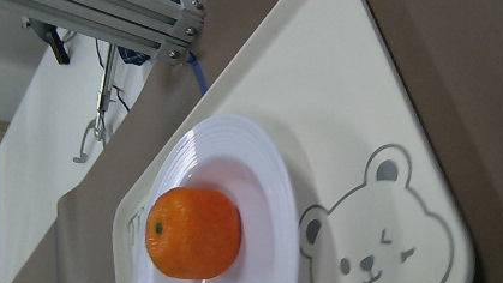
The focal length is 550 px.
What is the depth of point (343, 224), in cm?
34.6
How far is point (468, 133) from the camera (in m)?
0.29
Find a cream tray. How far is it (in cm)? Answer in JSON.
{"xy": [342, 59], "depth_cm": 37.0}
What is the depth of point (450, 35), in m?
0.30
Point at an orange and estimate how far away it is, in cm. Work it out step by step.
Pixel: (193, 230)
Endpoints: (145, 233), (241, 233)
Apparent span = 241 - 145 = 96 px
Actual span ~ 7.1 cm
Distance from the camera = focal length * actual span / apparent span = 550 * 7.1 / 96 = 40.7 cm
